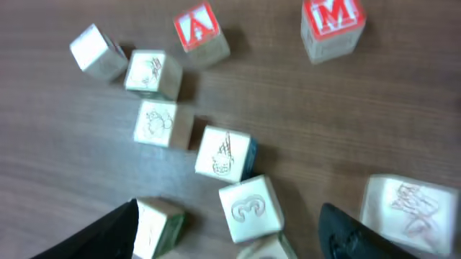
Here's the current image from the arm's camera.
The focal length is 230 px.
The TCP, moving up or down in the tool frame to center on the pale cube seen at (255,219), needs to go 3.3 cm down.
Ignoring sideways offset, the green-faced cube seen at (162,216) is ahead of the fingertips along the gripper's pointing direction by 3.9 cm.
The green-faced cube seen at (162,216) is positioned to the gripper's left.
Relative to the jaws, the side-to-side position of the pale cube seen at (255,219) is 1.6 cm right.
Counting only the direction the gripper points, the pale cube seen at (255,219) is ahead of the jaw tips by 3.0 cm.
